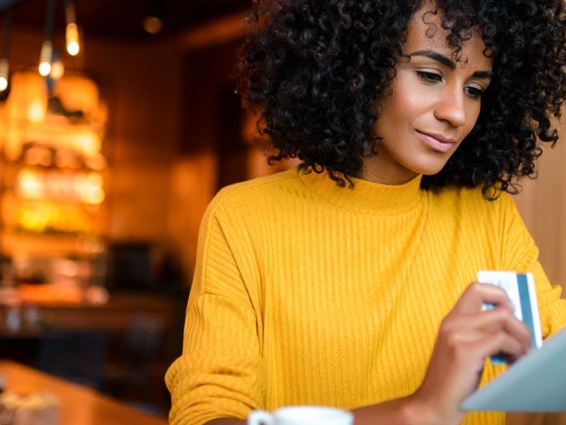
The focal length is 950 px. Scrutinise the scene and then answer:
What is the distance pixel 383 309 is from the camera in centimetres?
167

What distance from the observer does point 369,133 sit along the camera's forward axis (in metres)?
1.68

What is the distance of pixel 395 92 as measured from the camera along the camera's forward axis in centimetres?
160

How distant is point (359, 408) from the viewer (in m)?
1.22

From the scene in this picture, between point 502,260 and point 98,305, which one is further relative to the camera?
point 98,305

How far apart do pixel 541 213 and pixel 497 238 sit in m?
0.76

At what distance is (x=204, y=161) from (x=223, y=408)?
1009 cm

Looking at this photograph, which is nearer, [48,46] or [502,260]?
[502,260]

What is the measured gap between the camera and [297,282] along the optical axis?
65.0 inches

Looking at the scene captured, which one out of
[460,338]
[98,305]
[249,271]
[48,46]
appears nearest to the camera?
[460,338]

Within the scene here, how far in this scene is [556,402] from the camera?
3.80 feet

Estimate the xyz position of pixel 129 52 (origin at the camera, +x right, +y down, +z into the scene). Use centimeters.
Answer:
(-188, -196, 1180)

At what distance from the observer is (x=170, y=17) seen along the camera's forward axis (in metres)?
10.5

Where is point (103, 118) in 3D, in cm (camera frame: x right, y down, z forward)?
(-213, -112, 1146)

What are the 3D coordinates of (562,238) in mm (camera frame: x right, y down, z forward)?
(743, 70, 2470)

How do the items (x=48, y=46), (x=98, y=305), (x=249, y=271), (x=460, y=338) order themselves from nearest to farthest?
(x=460, y=338)
(x=249, y=271)
(x=48, y=46)
(x=98, y=305)

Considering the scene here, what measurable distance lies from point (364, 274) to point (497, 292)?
591 millimetres

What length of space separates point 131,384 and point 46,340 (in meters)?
1.43

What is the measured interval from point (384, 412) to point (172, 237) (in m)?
11.0

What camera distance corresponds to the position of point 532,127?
1902 millimetres

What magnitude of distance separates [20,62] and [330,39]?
986 centimetres

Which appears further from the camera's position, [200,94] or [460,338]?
[200,94]

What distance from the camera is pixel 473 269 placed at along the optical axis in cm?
180
